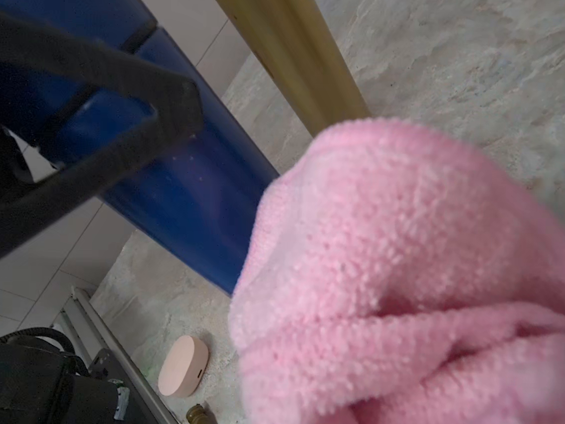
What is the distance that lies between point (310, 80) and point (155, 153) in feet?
0.749

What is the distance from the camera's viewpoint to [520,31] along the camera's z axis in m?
0.336

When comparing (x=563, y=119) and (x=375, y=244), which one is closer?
(x=375, y=244)

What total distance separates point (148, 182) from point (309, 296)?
0.100 metres

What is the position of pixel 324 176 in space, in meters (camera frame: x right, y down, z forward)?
(0.009, -0.006, 0.067)

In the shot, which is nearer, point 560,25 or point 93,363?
point 560,25

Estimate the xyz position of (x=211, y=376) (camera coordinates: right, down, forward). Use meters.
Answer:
(-0.074, 0.165, 0.352)

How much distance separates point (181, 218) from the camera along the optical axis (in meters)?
0.149

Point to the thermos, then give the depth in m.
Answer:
(184, 201), 0.145 m

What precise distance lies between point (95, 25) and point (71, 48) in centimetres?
2.0

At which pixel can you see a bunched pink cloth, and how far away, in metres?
(412,335), 0.053 metres

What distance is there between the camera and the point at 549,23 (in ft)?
1.045

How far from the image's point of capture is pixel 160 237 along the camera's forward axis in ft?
0.514

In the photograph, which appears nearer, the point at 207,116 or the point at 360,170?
the point at 360,170

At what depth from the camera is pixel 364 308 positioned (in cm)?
5.7

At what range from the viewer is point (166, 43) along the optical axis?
0.142 m

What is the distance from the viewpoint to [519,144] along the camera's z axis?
27.0 cm

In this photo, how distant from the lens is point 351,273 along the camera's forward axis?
0.059 meters

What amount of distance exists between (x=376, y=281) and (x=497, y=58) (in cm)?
37.9
